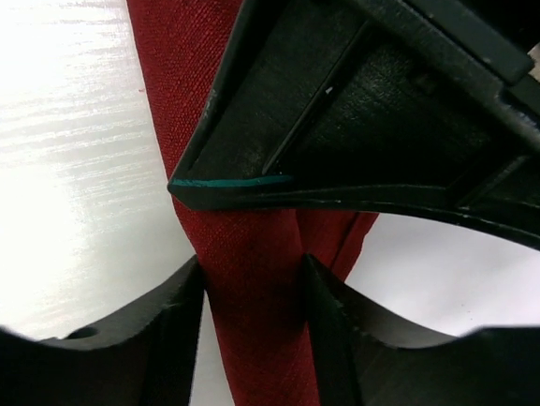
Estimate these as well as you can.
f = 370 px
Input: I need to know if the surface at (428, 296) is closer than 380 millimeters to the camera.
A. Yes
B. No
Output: A
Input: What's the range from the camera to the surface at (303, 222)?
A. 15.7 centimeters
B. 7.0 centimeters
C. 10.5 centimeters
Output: A
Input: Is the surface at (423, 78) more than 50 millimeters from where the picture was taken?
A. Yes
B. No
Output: A
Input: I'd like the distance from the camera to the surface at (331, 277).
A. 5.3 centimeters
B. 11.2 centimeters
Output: B
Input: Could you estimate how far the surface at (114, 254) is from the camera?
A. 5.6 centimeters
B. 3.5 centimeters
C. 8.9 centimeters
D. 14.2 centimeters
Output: D
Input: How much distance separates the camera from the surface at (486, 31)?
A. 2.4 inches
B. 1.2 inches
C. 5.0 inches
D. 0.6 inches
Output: A
